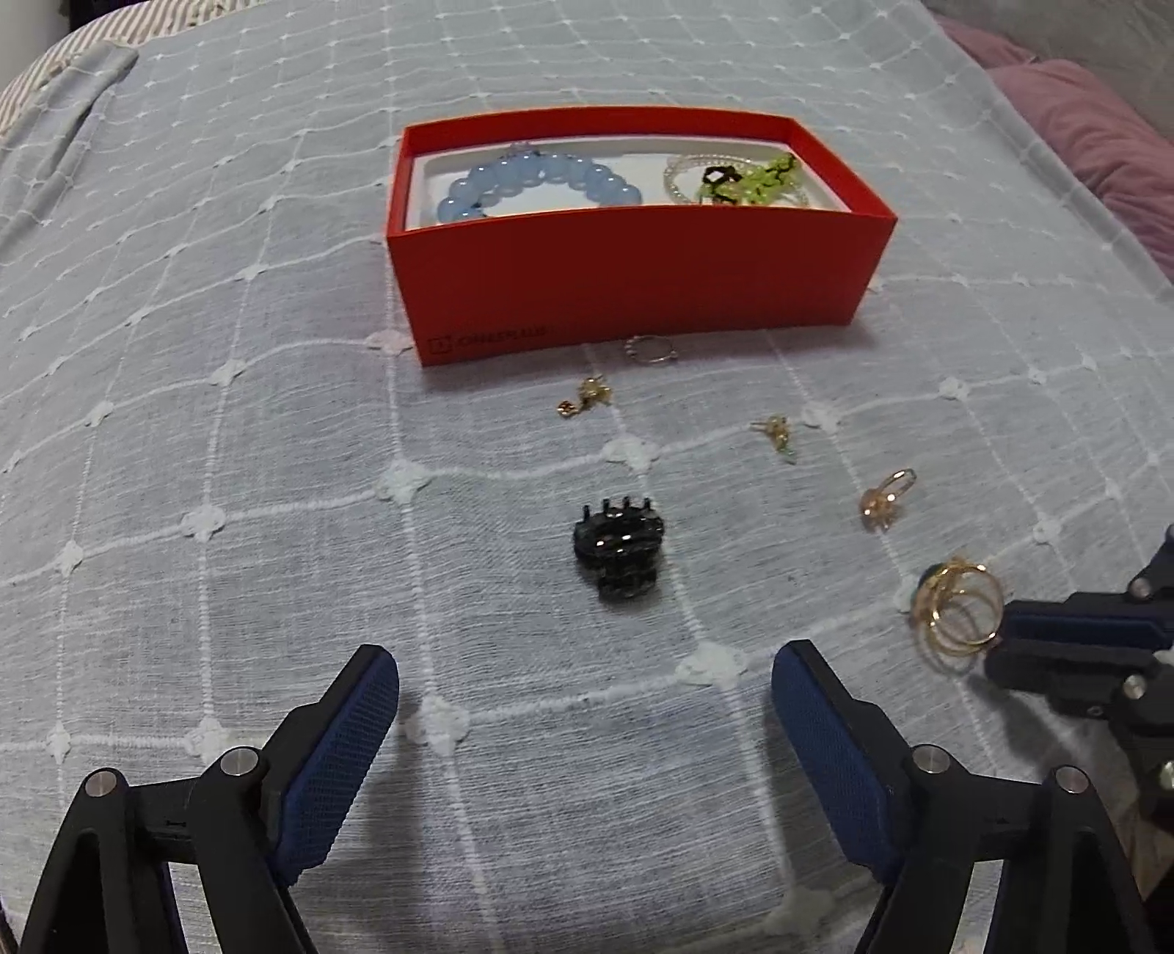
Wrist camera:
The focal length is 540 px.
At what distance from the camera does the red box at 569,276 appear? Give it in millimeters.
Somewhere near 164 mm.

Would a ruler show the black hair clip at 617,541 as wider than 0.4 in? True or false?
True

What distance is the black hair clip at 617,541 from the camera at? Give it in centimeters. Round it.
It's about 13 cm away.

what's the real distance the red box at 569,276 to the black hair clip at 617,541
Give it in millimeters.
Straight line: 89 mm.

